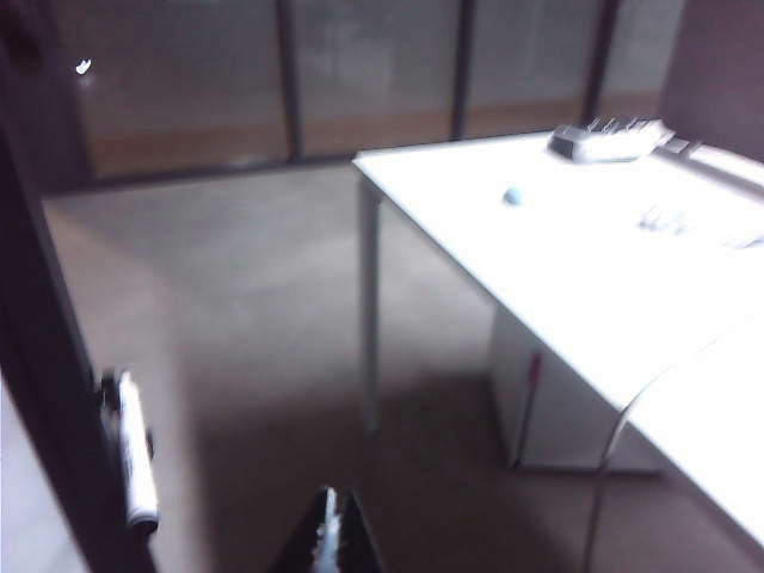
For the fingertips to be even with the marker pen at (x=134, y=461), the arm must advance 0.150 m.
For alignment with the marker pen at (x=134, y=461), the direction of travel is left.
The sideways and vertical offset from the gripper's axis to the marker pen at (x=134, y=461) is 0.141 m to the left and 0.170 m down.
